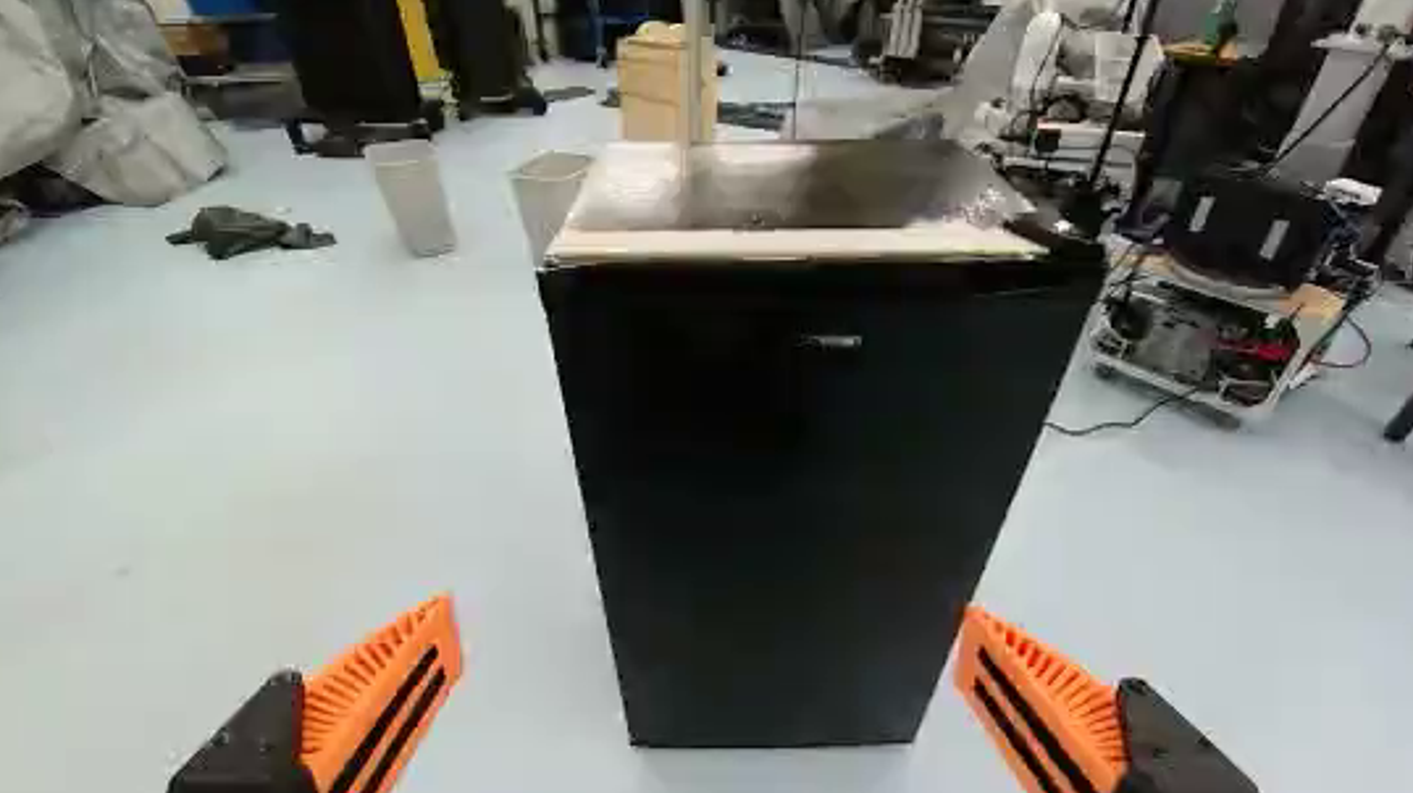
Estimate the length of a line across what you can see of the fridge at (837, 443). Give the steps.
True size ~ 46.6 cm
Opposite edges: (571, 443), (1036, 443)
Size in pixels = 1036 - 571 = 465 px
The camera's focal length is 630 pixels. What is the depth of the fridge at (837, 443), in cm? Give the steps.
Depth = focal length * true size / size in pixels = 630 * 46.6 / 465 = 63.1 cm
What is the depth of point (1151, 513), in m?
1.439
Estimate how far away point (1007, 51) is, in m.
2.716
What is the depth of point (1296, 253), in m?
1.395
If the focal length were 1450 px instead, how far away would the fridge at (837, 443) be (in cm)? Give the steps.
Depth = focal length * true size / size in pixels = 1450 * 46.6 / 465 = 145.3 cm
